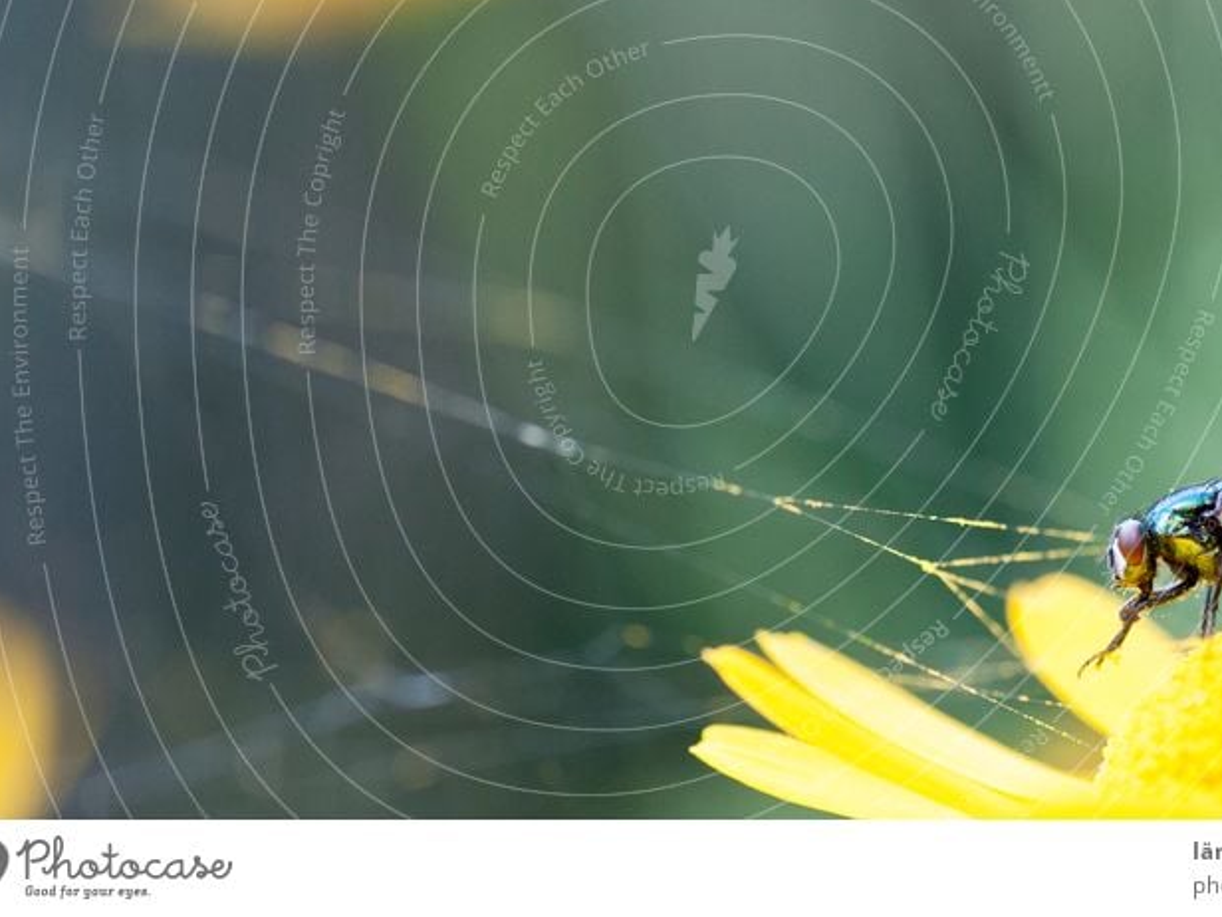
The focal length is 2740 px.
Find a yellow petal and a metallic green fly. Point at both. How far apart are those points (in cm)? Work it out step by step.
Yellow petal: pixel (915, 721), depth ~ 8.2 cm
Metallic green fly: pixel (1221, 540), depth ~ 7.8 cm
Difference in the image plane ~ 1.0 cm
Depth difference = 8.2 - 7.8 = 0.4 cm
Distance = sqrt(difference in the image plane**2 + depth difference**2) = sqrt(1.0**2 + 0.4**2) = 1.1 cm
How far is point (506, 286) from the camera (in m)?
0.08
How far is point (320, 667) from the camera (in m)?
0.08
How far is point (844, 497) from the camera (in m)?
0.09
